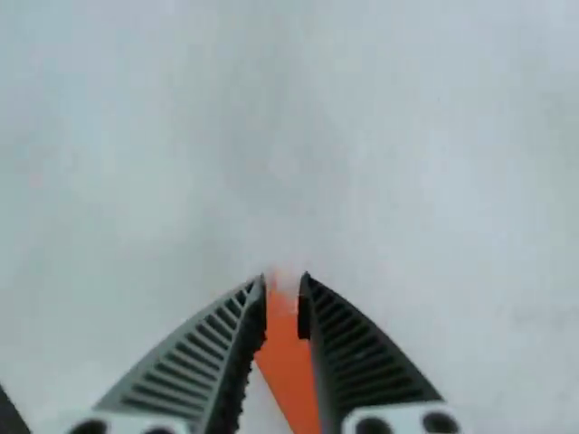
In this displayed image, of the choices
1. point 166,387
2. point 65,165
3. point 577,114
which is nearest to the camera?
point 166,387

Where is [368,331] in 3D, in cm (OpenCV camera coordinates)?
(2.0, 2.9, 10.2)

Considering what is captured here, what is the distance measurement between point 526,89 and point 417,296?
0.287 ft

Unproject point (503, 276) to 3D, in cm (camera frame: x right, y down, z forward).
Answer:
(8.1, 2.3, 15.6)

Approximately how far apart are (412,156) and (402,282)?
0.050 m

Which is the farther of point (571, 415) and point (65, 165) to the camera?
point (65, 165)

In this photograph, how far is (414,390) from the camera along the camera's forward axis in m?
0.085

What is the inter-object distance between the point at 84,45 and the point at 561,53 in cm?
19.2

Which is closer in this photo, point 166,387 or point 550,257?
point 166,387

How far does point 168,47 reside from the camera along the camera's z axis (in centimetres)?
17.3

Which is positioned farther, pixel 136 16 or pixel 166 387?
pixel 136 16

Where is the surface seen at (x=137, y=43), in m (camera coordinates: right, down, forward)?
(-0.065, -0.074, 0.175)

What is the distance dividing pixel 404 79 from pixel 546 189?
0.220ft

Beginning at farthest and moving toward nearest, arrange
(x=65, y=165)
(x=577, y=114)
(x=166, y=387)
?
(x=65, y=165) → (x=577, y=114) → (x=166, y=387)

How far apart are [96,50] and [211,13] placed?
0.176ft

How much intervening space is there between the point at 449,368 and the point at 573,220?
72mm

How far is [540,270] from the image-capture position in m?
0.154

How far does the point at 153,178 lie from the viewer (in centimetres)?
17.7

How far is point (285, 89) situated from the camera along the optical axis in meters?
0.166

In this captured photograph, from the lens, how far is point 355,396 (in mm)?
85

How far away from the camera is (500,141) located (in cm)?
15.4

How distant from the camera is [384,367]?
0.299 ft

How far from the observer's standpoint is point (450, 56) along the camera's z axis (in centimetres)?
15.7
